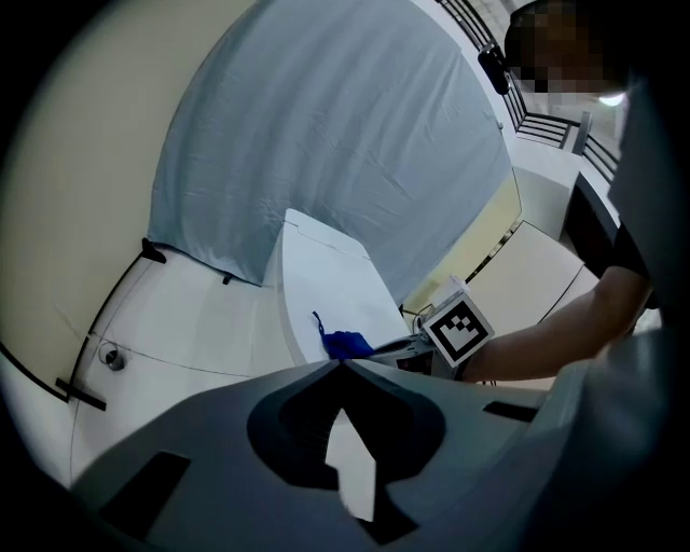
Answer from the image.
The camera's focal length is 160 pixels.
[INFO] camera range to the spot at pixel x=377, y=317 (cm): 43.5
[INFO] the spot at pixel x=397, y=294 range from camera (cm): 144.9
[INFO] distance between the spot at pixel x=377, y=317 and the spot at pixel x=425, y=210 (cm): 84.2
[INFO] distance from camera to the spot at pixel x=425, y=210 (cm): 94.7
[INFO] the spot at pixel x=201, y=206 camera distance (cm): 57.2
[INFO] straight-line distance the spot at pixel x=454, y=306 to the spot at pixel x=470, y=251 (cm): 184.2
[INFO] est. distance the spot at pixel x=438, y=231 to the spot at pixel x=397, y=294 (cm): 65.6
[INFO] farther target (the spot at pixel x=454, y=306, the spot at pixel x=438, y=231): spot at pixel x=438, y=231
